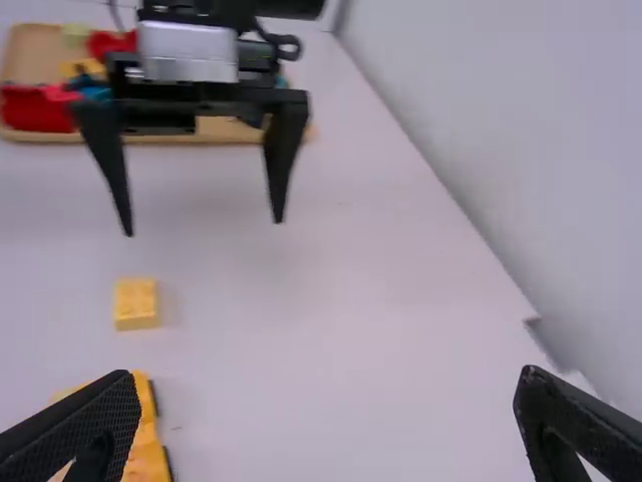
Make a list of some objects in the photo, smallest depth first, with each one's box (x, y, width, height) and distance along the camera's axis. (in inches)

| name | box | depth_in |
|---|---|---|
| yellow block | [114, 278, 45, 52] | 12.4 |
| red block | [0, 84, 81, 49] | 16.4 |
| yellow block | [60, 57, 46, 22] | 19.9 |
| wooden tray | [0, 23, 263, 121] | 20.6 |
| yellow block | [62, 23, 30, 24] | 21.5 |

